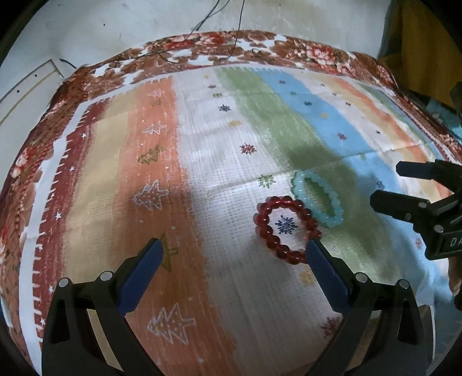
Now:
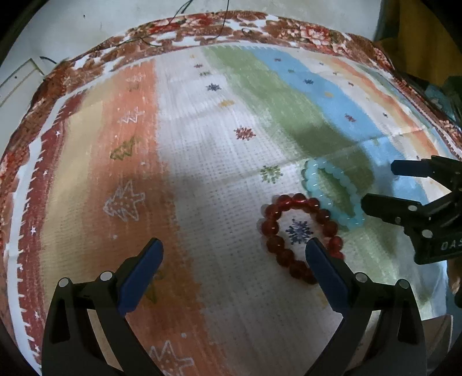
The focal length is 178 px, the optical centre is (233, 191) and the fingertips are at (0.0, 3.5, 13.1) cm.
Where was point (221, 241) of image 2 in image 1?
[226, 228]
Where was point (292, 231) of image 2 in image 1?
[280, 224]
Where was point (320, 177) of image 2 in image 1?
[307, 184]
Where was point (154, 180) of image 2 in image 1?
[176, 181]
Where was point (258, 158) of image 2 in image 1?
[257, 169]
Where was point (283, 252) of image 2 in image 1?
[272, 238]
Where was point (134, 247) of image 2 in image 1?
[158, 230]
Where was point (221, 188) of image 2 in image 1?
[227, 189]
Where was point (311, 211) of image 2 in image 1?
[297, 210]
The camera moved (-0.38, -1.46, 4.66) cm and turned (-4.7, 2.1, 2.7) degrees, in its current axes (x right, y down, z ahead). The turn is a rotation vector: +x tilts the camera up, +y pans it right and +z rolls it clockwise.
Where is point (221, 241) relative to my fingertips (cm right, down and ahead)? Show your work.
Match in image 1: (226, 228)
Lens distortion: small
With the camera's turn undone = (226, 228) rotated by (4.7, -2.1, -2.7) degrees = (221, 213)
Disparity in y = 213 - 241 = -28 px
Pixels from centre = 213 - 191 = 22 px
Depth = (focal length × move down - pixels from centre × move ahead) / disparity = (178 × (-1.46) - 22 × 4.66) / (-28) = (-259.88 - 102.52) / (-28) = -362.4 / (-28) = 12.9 cm
Right of the camera = (x - centre x) × depth / focal length = (221 - 233) × 12.9 / 178 = -0.9 cm
Down from the camera = (y - centre y) × depth / focal length = (241 - 191) × 12.9 / 178 = 3.6 cm
Offset = (right, down, depth) - fingertips = (-0.9, 3.6, 12.9) - (0.0, 3.5, 13.1) = (-0.9, 0.1, -0.2) cm
Between the fingers? yes
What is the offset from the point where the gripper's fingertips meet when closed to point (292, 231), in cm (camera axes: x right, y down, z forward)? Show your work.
Match in image 1: (280, 224)
Lens distortion: small
With the camera's turn undone = (280, 224) rotated by (4.7, -2.1, -2.7) degrees = (274, 207)
Disparity in y = 207 - 231 = -24 px
Pixels from centre = 207 - 191 = 16 px
Depth = (focal length × move down - pixels from centre × move ahead) / disparity = (178 × (-1.46) - 16 × 4.66) / (-24) = (-259.88 - 74.56) / (-24) = -334.44 / (-24) = 13.9 cm
Right of the camera ≈ 4.9 cm
Down from the camera ≈ 3.3 cm
Offset = (right, down, depth) - fingertips = (4.9, 3.3, 13.9) - (0.0, 3.5, 13.1) = (4.9, -0.2, 0.8) cm
Between the fingers? maybe
